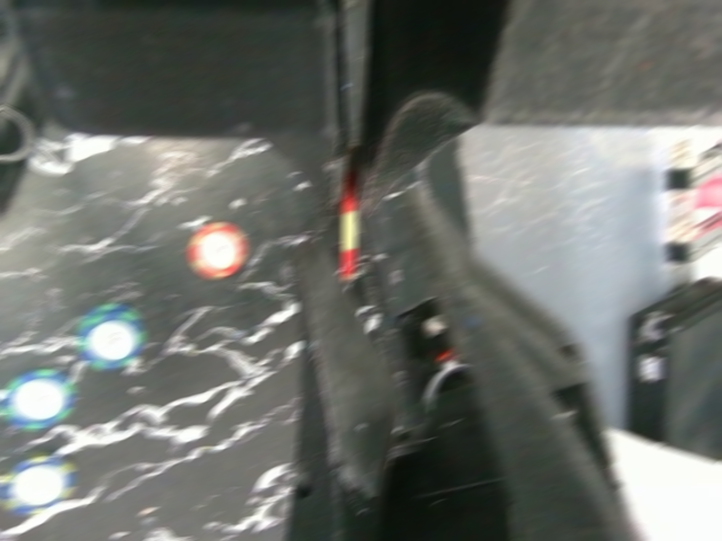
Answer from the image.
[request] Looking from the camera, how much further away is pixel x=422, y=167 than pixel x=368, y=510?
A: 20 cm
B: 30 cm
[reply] B
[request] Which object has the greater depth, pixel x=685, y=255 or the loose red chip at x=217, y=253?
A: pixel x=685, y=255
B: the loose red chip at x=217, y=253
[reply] A
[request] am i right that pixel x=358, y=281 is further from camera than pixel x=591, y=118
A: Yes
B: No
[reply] A
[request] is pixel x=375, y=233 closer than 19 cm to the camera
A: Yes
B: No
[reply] B
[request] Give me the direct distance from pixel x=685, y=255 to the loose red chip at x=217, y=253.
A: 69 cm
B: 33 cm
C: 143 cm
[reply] A
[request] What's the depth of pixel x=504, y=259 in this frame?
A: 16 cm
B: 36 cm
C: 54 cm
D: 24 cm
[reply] C
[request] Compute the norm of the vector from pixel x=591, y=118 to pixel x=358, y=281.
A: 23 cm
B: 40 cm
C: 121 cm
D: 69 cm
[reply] B
